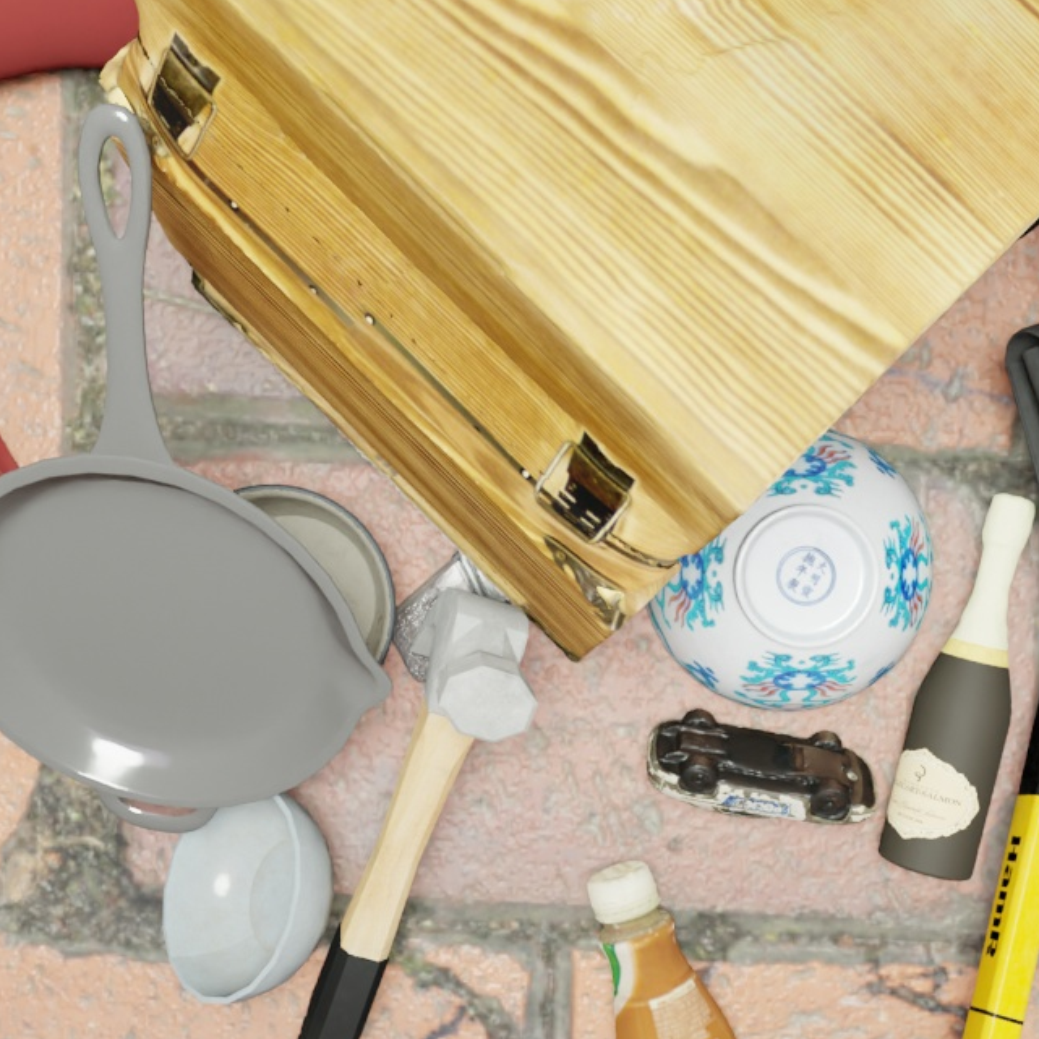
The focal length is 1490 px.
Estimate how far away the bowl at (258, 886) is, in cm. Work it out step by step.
Endpoints: (244, 803), (244, 1000)
Actual span: about 9.6 cm
Apparent span = 1000 - 803 = 197 px
Depth = focal length * actual span / apparent span = 1490 * 9.6 / 197 = 72.6 cm
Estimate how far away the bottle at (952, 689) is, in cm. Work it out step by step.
Endpoints: (1013, 494), (920, 874)
Actual span: about 18.8 cm
Apparent span = sqrt((1013 - 920)^2 + (874 - 494)^2) = 391 px
Depth = focal length * actual span / apparent span = 1490 * 18.8 / 391 = 71.6 cm
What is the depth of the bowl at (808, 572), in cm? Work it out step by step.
Endpoints: (695, 679), (911, 489)
Actual span: about 13.6 cm
Apparent span = sqrt((911 - 695)^2 + (679 - 489)^2) = 288 px
Depth = focal length * actual span / apparent span = 1490 * 13.6 / 288 = 70.4 cm
